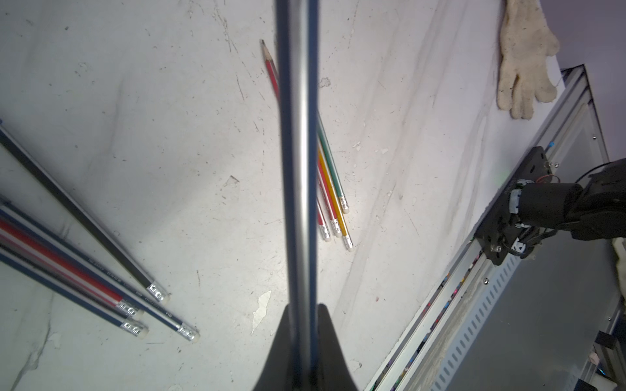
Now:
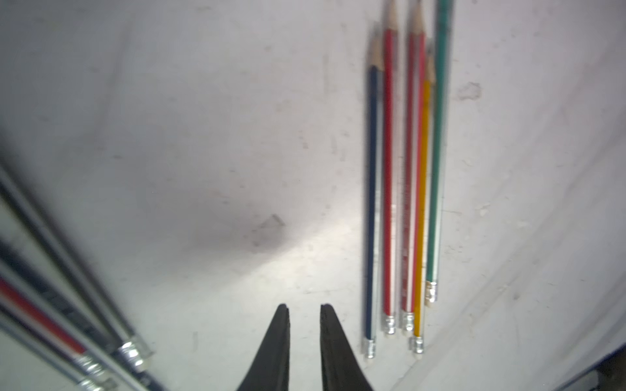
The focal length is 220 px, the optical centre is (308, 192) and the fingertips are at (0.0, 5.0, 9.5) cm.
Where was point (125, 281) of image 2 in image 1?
[141, 243]
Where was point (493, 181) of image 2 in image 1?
[357, 128]
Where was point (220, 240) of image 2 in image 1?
[200, 200]
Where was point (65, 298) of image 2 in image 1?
[100, 263]
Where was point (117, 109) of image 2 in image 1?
[120, 132]
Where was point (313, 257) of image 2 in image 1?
[263, 198]
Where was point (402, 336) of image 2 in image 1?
[338, 240]
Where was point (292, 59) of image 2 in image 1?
[219, 84]
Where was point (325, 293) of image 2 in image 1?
[278, 222]
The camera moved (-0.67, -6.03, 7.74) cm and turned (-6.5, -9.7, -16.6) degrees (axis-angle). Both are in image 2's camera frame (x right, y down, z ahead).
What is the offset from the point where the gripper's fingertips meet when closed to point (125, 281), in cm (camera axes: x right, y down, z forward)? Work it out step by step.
Match in image 1: (141, 243)
Lens distortion: small
Without the rotation = (141, 243) rotated by (6.5, 9.7, 16.6) degrees = (191, 175)
Parallax in y = 175 - 281 = -106 px
Pixels from centre = 175 - 192 = -17 px
Depth = (focal length · move down - pixels from centre · move ahead) / parallax = (220 · (-6.03) - (-17) · 7.74) / (-106) = (-1326.6 - (-131.58)) / (-106) = -1195.02 / (-106) = 11.3 cm
Right of the camera ≈ -9.4 cm
Down from the camera ≈ 4.3 cm
From the fingertips = (right, down, depth) - fingertips = (-9.4, 4.3, 11.3) - (0.0, 5.0, 9.5) = (-9.4, -0.7, 1.8) cm
Would closing now pinch that exact spot? no
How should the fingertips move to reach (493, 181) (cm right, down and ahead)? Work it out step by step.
Match in image 1: (357, 128)
Lens distortion: small
Without the rotation = (357, 128) rotated by (6.5, 9.7, 16.6) degrees = (423, 120)
Parallax in x = 423 - 493 = -70 px
Pixels from centre = 423 - 308 = 115 px
Depth = (focal length · move right - pixels from centre · move ahead) / parallax = (220 · (-0.67) - 115 · 7.74) / (-70) = (-147.4 - 890.1) / (-70) = -1037.5 / (-70) = 14.8 cm
Right of the camera = (x - centre x) · depth / focal length = (493 - 308) · 14.8 / 220 = 12.4 cm
Down from the camera = (y - centre y) · depth / focal length = (181 - 192) · 14.8 / 220 = -0.7 cm
From the fingertips = (right, down, depth) - fingertips = (12.4, -0.7, 14.8) - (0.0, 5.0, 9.5) = (12.4, -5.7, 5.3) cm
Would closing now pinch that exact spot? no
